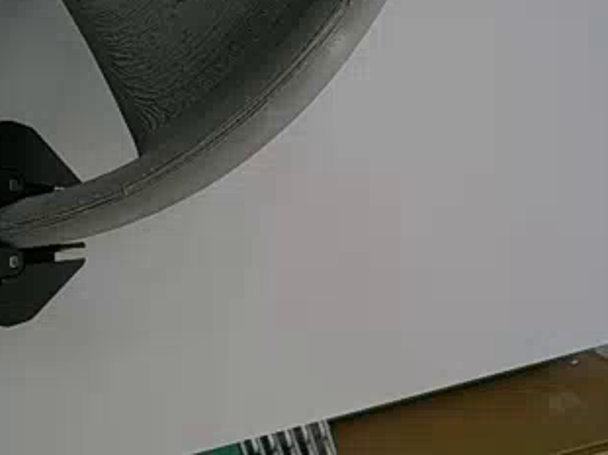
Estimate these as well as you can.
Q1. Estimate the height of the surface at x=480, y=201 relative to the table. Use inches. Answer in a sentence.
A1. Measured up from the table, the surface at x=480, y=201 is at 0.0 in.

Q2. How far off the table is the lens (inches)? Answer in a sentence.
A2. The camera is 9.1 in above the table.

